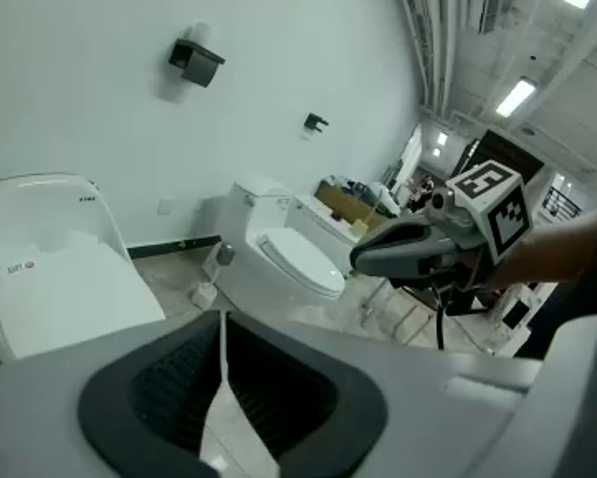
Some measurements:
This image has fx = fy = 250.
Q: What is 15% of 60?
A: 15% of 60 is 9.
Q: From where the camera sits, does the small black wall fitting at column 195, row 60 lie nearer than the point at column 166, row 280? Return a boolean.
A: True
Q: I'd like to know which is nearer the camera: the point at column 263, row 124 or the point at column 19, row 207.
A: The point at column 19, row 207.
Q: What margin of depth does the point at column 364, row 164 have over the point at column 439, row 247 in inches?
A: ~125.4 inches.
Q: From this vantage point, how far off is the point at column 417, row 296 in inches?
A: ~73.2 inches.
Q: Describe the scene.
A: White toilets stand along a pale wall with dark fittings mounted above them, in a room with exposed ceiling pipes and bright lights. On the right, an arm reaches in beside a gripper carrying a cube with black-and-white markers. The dark-edged jaws of another gripper fill the bottom of the view.
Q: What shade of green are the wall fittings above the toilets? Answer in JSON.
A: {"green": false, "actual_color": "black"}
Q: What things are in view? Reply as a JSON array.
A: ["toilets", "black wall fittings", "hand-held gripper with square black-and-white markers", "person's arm", "ceiling lights", "ceiling pipes", "white wall", "gripper jaws in the foreground"]
